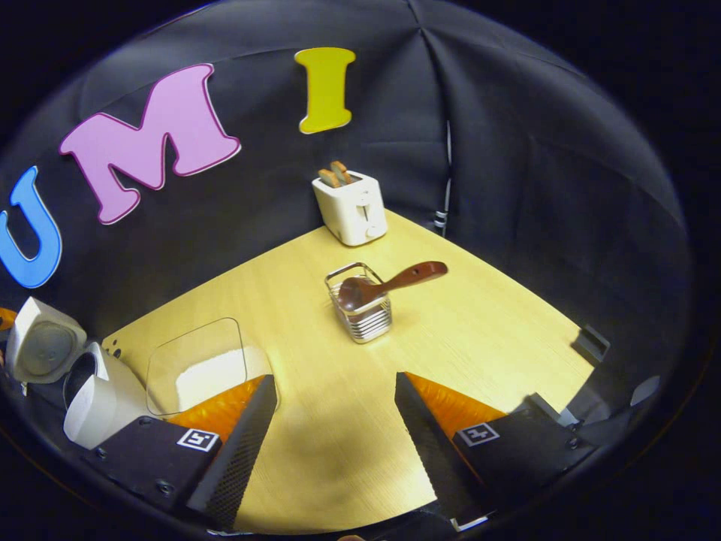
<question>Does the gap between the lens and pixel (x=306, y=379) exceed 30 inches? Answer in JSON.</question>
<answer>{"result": false}</answer>
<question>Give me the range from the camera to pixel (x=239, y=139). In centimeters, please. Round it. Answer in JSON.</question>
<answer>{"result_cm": 40}</answer>
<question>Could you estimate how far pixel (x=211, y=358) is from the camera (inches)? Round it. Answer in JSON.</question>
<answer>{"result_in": 14}</answer>
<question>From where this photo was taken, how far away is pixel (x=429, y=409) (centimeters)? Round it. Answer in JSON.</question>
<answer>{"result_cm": 9}</answer>
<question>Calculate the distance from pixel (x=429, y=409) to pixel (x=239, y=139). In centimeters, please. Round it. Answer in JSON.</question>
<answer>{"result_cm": 57}</answer>
